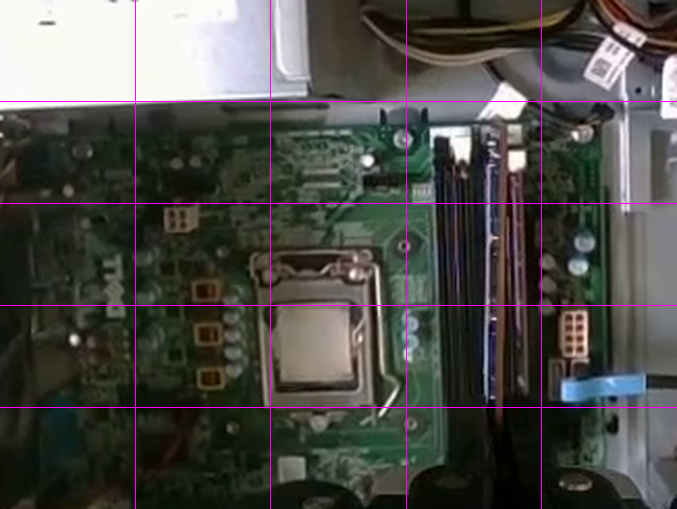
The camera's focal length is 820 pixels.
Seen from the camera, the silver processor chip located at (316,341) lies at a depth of 34.4 centimeters.
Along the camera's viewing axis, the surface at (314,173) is 33.7 centimeters out.
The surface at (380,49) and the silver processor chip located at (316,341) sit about 12.3 centimeters from each other.
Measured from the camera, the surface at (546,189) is 32.6 centimeters away.
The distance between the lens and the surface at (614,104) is 32.5 centimeters.
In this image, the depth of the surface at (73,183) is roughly 35.0 centimeters.
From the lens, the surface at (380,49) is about 33.4 centimeters away.
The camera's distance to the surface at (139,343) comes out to 35.1 centimeters.
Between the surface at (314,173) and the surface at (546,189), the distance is 9.5 centimeters.
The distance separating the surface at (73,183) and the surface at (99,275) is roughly 3.9 centimeters.
